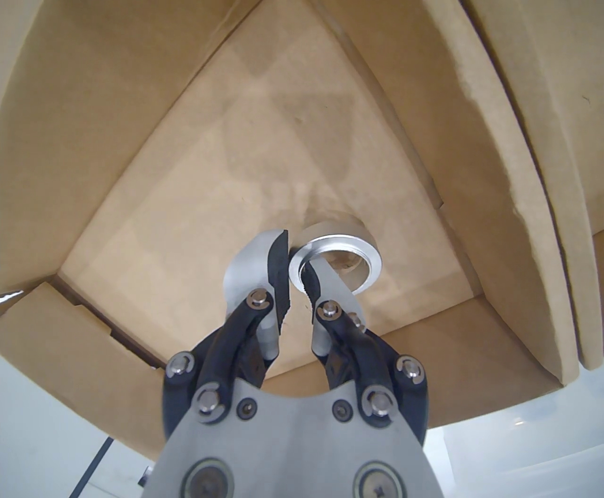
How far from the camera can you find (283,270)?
108 mm

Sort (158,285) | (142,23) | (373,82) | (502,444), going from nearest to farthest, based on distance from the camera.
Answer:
(142,23) → (373,82) → (158,285) → (502,444)

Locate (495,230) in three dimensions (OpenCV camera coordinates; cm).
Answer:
(7.4, -0.8, 7.9)

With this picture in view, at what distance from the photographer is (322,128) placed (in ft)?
0.371

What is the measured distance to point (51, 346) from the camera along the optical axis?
17.5 centimetres

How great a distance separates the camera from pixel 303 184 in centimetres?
12.7

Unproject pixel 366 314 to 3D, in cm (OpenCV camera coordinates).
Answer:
(5.2, 4.5, 16.2)

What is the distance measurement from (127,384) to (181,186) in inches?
7.75

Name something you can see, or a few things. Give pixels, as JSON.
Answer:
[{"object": "metal ring", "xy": [370, 262]}]

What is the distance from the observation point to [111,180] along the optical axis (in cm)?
14.0

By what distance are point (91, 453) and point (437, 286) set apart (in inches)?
28.84

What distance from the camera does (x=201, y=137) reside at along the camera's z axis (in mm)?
124

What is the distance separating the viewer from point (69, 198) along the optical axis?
13.1cm

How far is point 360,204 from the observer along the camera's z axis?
5.01 inches

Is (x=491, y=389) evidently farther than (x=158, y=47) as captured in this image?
Yes

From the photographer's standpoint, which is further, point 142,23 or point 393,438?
point 142,23

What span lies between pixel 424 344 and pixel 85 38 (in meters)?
0.224

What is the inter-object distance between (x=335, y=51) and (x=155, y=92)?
88mm
